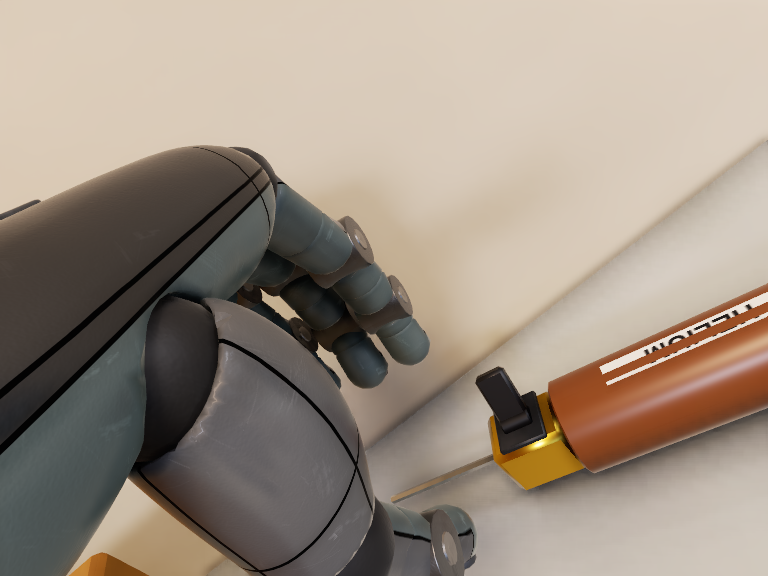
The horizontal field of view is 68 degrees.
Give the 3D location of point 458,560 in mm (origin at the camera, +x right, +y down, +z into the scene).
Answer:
(20, 72, 151)

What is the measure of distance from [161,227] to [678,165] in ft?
1.06

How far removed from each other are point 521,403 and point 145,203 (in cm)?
19.8

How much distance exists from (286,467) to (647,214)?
1.033 ft

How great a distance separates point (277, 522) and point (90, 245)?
0.05 metres

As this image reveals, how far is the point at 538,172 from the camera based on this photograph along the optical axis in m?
0.32

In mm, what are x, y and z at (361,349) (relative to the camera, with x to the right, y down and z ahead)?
(-9, 24, 219)

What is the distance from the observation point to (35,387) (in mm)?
63

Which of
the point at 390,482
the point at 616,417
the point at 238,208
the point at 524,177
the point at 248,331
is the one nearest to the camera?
the point at 248,331

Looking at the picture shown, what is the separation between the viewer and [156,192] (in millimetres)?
100

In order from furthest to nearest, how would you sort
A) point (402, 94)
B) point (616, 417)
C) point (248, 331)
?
1. point (402, 94)
2. point (616, 417)
3. point (248, 331)

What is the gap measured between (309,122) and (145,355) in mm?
213

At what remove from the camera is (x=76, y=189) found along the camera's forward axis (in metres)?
0.10

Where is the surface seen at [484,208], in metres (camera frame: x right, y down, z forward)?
(0.056, -0.044, 0.316)

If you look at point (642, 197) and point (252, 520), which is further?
point (642, 197)

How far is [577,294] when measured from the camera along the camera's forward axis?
34.7 centimetres

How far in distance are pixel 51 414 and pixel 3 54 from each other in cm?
23.5

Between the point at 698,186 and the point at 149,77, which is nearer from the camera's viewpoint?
the point at 149,77

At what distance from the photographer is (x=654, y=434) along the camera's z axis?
0.758ft

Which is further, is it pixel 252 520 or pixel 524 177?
pixel 524 177

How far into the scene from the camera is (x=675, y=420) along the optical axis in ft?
0.74

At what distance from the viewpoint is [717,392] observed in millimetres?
219

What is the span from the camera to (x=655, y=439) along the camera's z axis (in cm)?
23.3
